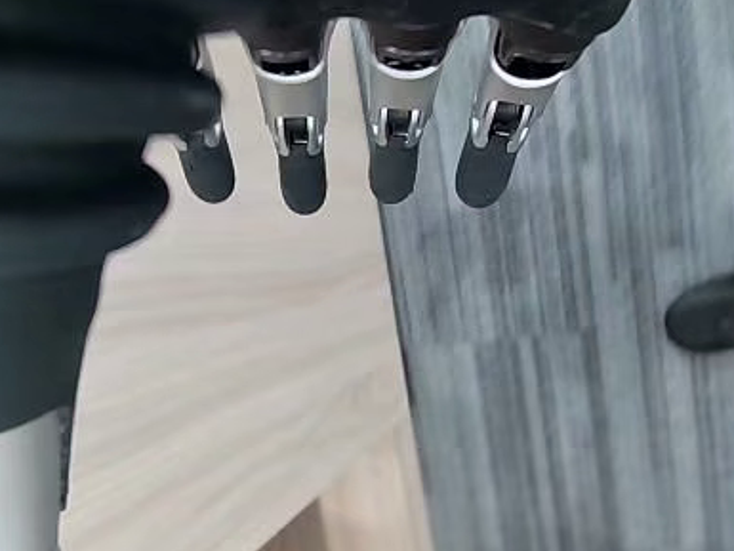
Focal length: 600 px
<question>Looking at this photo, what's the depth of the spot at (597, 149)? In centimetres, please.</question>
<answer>61.9 cm</answer>
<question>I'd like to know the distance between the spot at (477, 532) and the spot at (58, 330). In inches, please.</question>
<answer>28.9 in</answer>
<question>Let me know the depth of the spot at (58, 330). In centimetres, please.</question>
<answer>5.9 cm</answer>
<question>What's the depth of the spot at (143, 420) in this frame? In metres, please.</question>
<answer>0.292 m</answer>
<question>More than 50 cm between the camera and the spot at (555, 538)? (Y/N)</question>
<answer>Y</answer>
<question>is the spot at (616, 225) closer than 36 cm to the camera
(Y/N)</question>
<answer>N</answer>
